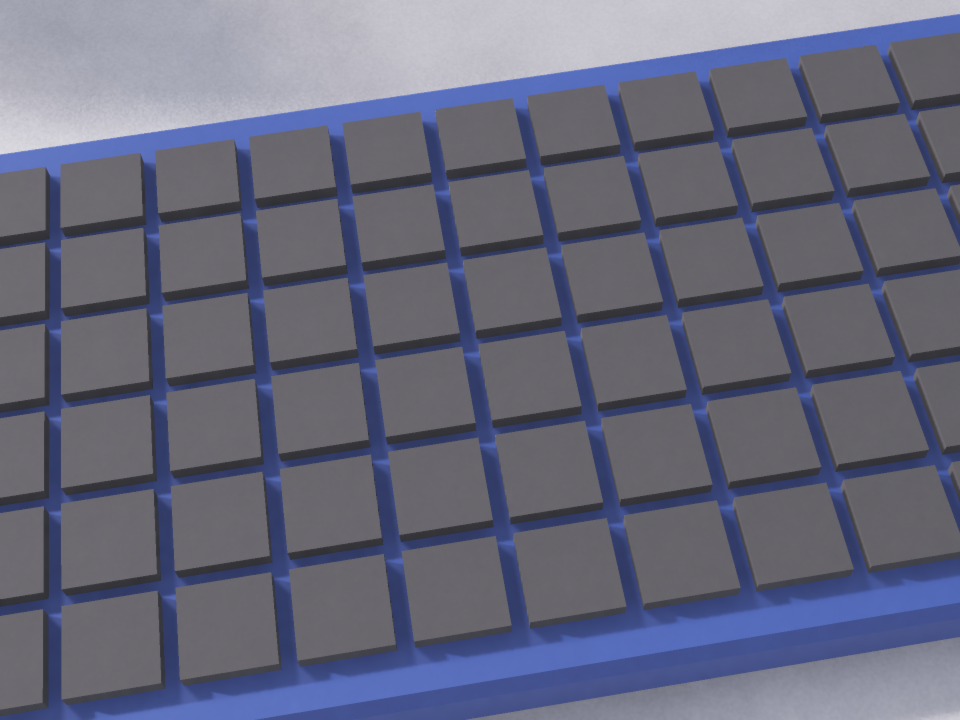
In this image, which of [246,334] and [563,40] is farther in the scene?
[563,40]

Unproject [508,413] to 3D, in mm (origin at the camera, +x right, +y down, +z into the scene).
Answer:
(5, 9, 248)

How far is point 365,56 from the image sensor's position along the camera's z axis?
316mm

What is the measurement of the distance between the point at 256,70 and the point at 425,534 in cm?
12.9

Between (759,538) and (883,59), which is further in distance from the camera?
(883,59)

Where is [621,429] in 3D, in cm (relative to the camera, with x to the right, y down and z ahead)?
(2.5, 1.2, 24.5)

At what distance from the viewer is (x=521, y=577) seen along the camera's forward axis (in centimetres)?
23.2

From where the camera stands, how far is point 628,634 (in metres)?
0.229

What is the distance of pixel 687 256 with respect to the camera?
26.4 centimetres

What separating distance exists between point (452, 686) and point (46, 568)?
0.072 m

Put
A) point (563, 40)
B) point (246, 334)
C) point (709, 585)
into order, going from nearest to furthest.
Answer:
1. point (709, 585)
2. point (246, 334)
3. point (563, 40)

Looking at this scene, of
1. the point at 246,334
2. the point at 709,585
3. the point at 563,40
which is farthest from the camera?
the point at 563,40

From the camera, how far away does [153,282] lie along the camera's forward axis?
0.269 metres

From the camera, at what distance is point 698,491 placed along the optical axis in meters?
0.241

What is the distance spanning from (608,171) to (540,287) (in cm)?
3.0

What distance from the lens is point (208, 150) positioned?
282mm

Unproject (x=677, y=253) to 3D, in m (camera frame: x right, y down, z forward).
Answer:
(0.037, -0.020, 0.264)

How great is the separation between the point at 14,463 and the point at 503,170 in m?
0.108

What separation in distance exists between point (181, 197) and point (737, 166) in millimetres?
110

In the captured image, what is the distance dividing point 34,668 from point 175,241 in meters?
0.086

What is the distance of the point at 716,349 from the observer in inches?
9.96

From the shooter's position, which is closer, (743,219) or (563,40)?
(743,219)

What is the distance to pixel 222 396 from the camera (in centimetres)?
25.2
